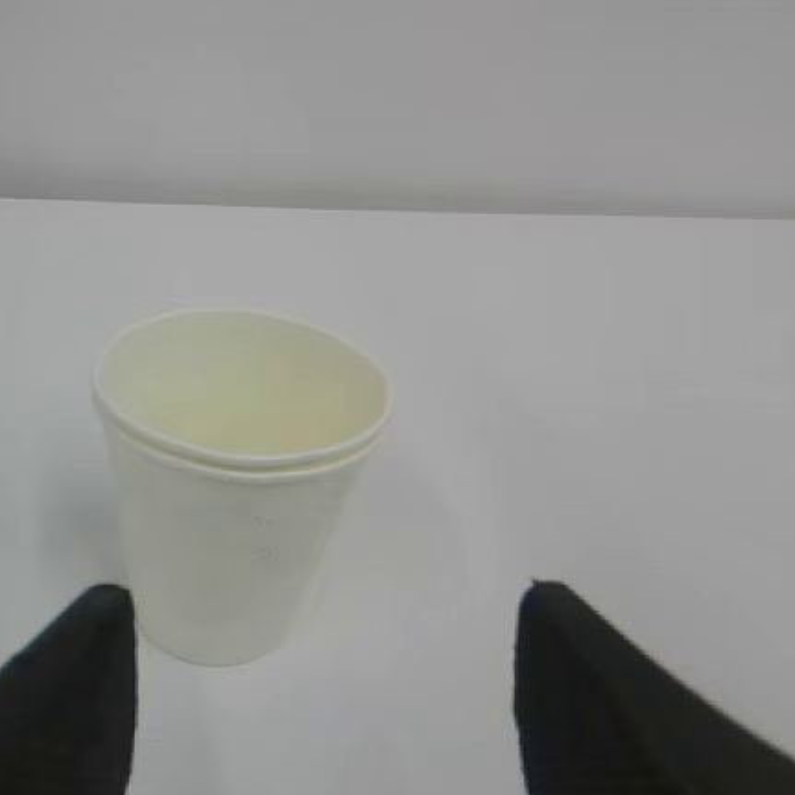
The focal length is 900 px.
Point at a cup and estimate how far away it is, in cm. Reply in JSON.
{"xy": [242, 415], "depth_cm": 27.3}
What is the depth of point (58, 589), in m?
0.274
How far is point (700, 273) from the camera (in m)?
0.529
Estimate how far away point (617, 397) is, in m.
0.409
